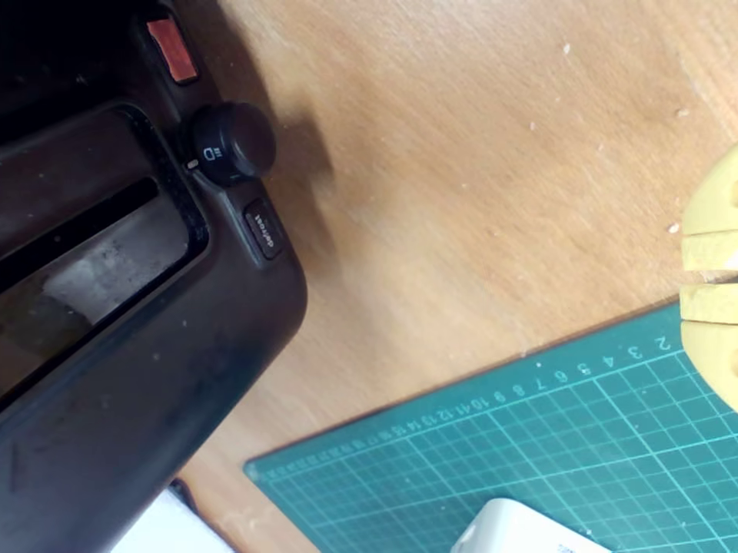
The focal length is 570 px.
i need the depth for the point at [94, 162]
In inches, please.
9.3 in

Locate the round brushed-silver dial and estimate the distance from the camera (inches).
The camera can't see the round brushed-silver dial from here.

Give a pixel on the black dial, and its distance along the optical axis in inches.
[230, 143], 10.5 in

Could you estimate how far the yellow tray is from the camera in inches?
The camera can't see the yellow tray from here.

